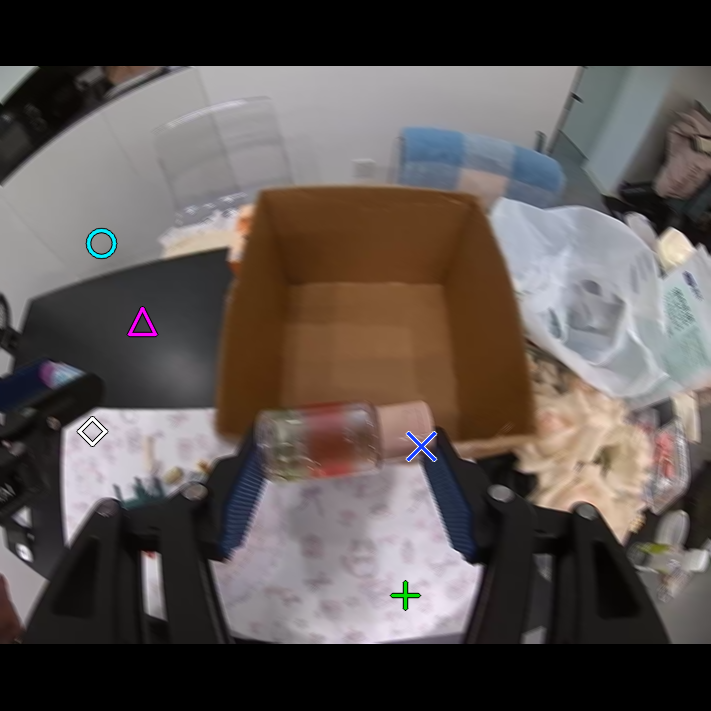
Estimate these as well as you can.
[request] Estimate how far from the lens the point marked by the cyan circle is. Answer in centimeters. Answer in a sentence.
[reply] It's roughly 121.3 centimeters from the lens.
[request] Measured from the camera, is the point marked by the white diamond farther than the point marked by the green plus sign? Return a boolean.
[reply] true
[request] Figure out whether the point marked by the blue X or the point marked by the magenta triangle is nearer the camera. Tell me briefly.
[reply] The point marked by the blue X.
